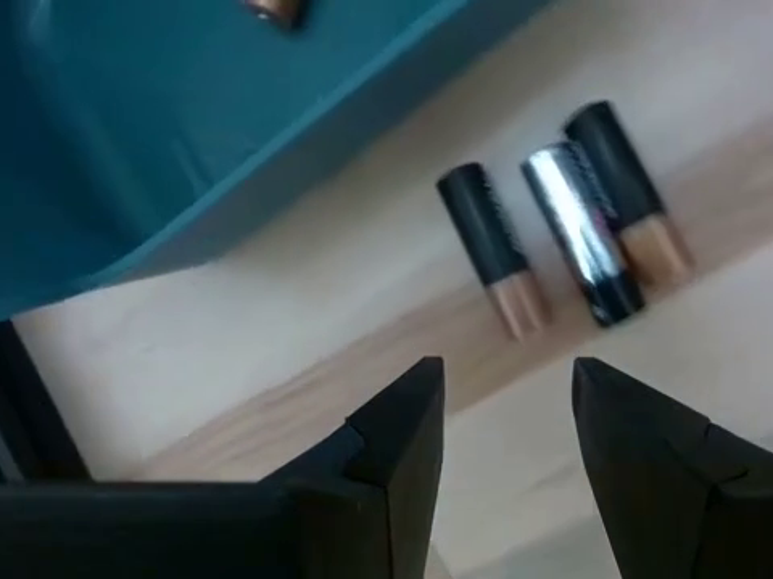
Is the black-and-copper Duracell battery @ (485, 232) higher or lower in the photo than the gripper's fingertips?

The black-and-copper Duracell battery @ (485, 232) is higher in the photo.

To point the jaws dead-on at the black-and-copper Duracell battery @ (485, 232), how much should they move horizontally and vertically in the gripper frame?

Go 0.3 cm to the left and 2.4 cm up.

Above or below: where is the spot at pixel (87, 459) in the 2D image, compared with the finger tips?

The spot at pixel (87, 459) appears below the finger tips in the 2D image.

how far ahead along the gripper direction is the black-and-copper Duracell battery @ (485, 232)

Still 3.6 cm.

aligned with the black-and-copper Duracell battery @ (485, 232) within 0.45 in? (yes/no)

No.

